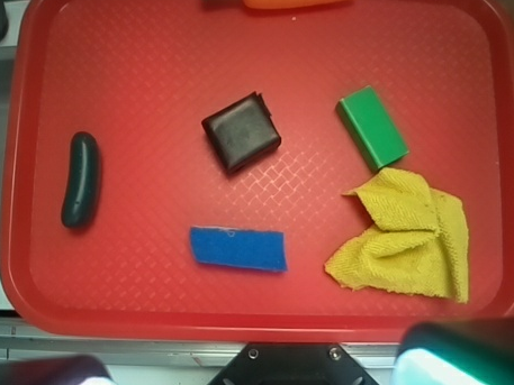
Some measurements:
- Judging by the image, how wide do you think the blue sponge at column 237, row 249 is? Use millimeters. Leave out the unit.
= 28
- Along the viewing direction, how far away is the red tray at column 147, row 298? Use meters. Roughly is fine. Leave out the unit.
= 0.29
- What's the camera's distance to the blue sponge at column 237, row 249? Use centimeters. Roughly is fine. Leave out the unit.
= 28
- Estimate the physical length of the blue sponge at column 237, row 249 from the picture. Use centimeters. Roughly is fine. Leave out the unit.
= 7
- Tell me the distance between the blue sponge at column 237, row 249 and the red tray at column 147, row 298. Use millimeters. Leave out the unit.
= 80
